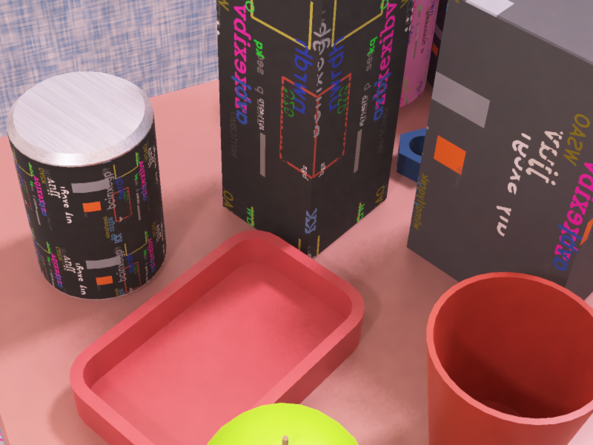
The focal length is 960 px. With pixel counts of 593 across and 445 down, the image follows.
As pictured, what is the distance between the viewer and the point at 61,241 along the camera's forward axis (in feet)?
1.66

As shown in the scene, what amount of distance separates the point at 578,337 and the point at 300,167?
170 millimetres

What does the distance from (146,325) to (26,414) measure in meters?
0.07

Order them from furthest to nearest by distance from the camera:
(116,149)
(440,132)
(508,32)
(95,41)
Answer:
(95,41)
(440,132)
(116,149)
(508,32)

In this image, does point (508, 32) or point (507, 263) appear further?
point (507, 263)

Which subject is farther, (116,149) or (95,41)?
(95,41)

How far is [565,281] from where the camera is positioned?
497mm

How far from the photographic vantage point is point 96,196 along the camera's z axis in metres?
0.48

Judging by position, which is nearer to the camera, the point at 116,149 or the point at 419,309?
the point at 116,149

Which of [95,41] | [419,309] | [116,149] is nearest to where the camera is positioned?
[116,149]

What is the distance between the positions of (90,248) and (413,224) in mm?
186

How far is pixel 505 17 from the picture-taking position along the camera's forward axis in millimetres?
438

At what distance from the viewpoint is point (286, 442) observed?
388 millimetres

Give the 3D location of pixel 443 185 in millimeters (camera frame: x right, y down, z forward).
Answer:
(81, -21, 525)

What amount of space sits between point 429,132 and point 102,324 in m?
0.21

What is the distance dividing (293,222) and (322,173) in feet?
0.14

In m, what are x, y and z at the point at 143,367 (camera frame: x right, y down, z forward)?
(-0.081, 0.077, 0.508)

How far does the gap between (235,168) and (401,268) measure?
114mm

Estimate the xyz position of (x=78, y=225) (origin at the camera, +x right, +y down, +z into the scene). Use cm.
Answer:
(-11.2, 0.1, 49.4)

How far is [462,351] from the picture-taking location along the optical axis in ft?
1.55

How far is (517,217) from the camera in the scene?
497 millimetres

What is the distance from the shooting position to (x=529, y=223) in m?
0.49

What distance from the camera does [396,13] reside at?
49.6 centimetres
